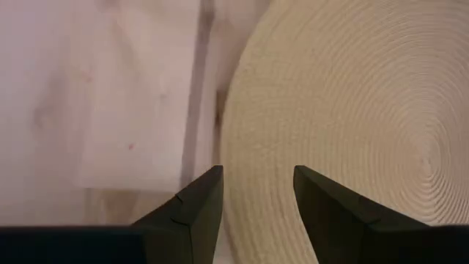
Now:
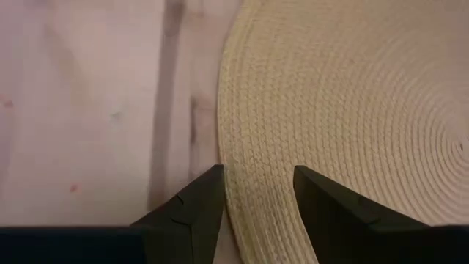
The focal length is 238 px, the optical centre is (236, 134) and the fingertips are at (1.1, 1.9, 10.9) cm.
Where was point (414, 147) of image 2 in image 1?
[381, 164]
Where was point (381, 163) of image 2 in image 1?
[355, 175]
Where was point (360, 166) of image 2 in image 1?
[337, 177]
